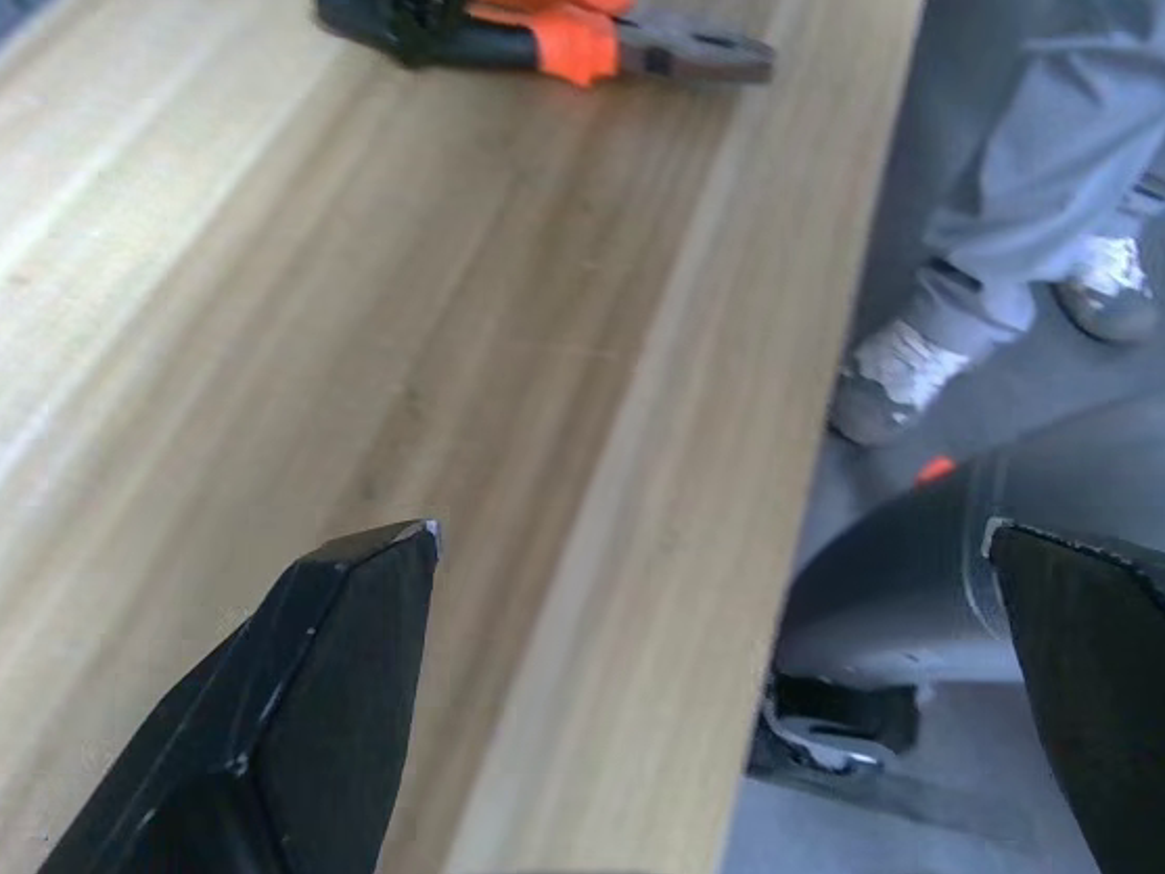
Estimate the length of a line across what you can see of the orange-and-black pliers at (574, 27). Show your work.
True size: about 15.6 cm
Endpoints: (318, 8), (760, 42)
Size in pixels = sqrt((760 - 318)^2 + (42 - 8)^2) = 443 px
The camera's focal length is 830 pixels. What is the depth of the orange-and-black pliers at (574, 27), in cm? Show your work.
Depth = focal length * true size / size in pixels = 830 * 15.6 / 443 = 29.2 cm
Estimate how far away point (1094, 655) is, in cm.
8.3
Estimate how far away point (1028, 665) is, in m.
0.10
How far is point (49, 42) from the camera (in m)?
0.26
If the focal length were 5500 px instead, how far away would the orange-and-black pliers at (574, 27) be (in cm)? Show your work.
Depth = focal length * true size / size in pixels = 5500 * 15.6 / 443 = 193.7 cm
